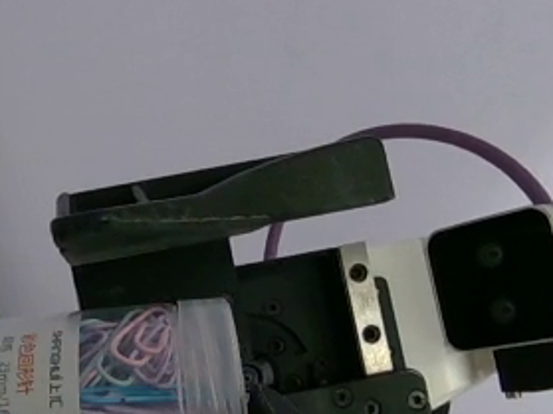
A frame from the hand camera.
### Quick one: depth of point (522, 373), in cm? Digits only.
25.8

### Tell me how far into the scene point (446, 220) sits, measured from the camera. Report lengths in cm. Digits only.
86.0

### point (209, 321) vs point (441, 32), which is further away
point (441, 32)

